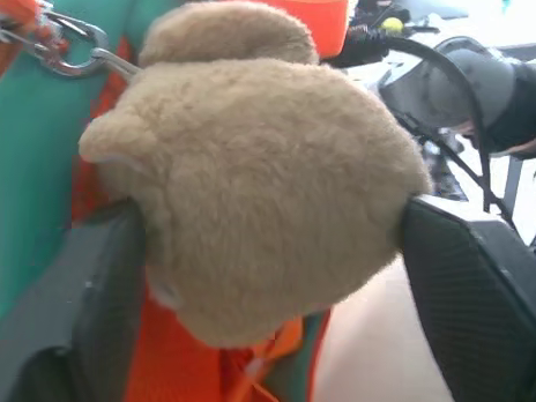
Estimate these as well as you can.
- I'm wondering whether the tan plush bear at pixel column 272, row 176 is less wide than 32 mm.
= nope
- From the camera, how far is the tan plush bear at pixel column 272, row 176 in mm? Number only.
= 88
